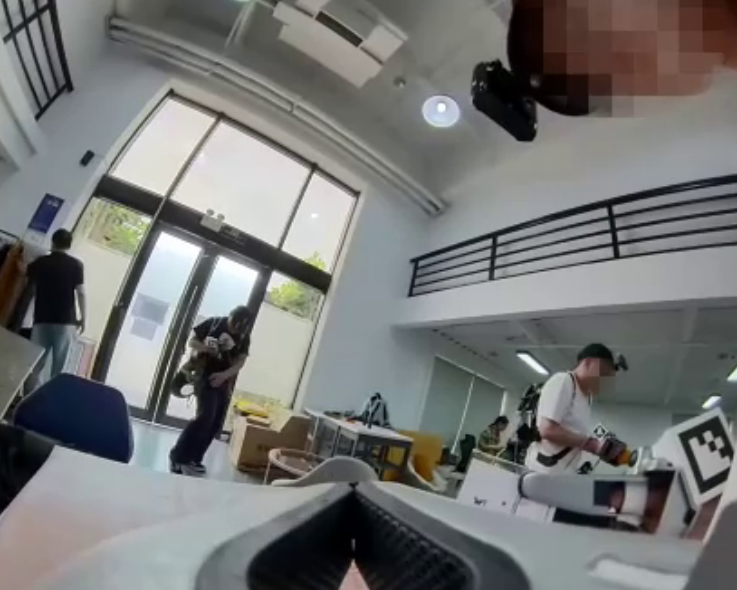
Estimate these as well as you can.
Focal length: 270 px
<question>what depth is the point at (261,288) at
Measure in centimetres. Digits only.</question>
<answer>371</answer>
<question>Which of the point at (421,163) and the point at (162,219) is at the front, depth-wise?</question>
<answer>point at (162,219)</answer>
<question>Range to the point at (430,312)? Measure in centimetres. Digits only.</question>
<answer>402</answer>
